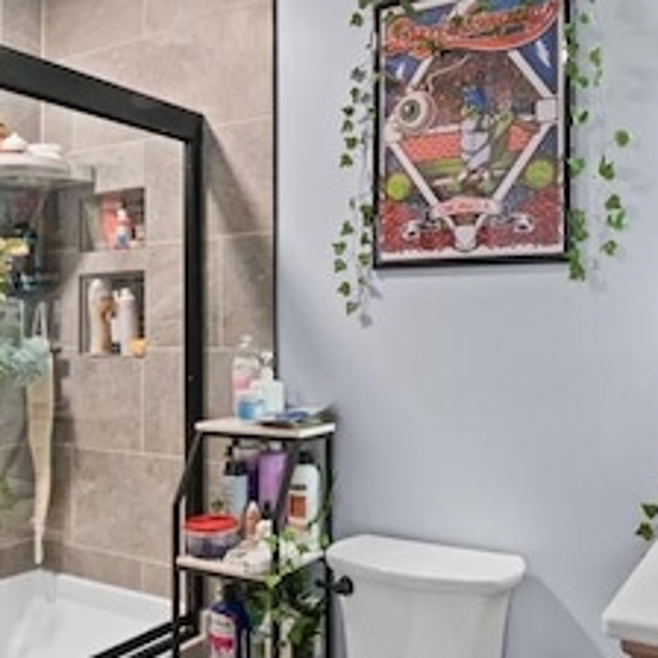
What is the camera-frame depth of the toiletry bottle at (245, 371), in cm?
208.2
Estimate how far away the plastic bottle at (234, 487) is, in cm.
203.1
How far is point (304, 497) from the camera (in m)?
1.969
